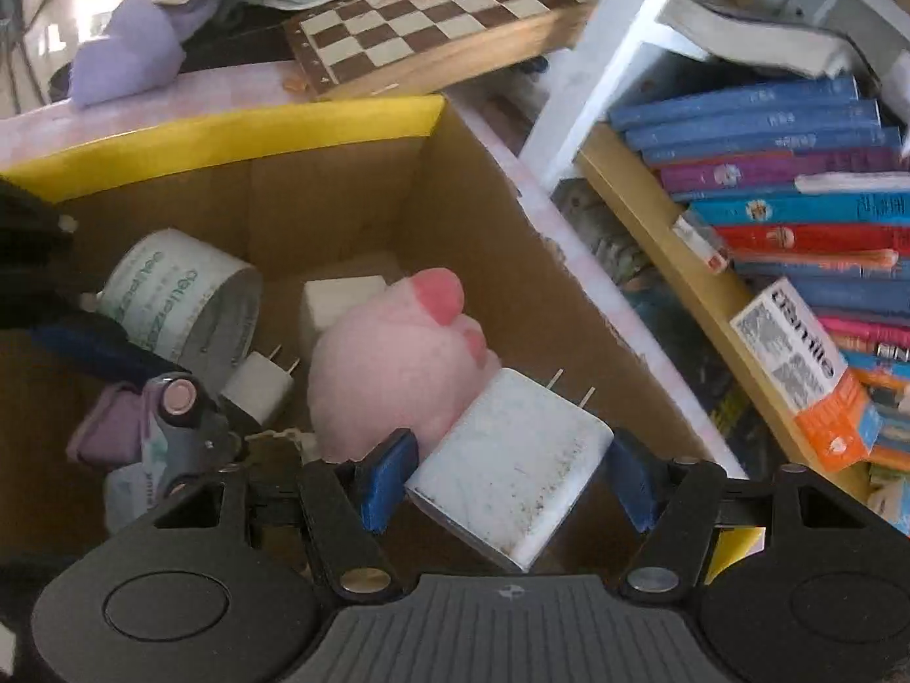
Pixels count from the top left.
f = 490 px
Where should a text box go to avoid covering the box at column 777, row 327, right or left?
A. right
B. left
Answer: B. left
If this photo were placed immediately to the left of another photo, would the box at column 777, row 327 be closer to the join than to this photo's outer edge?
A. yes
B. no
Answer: A. yes
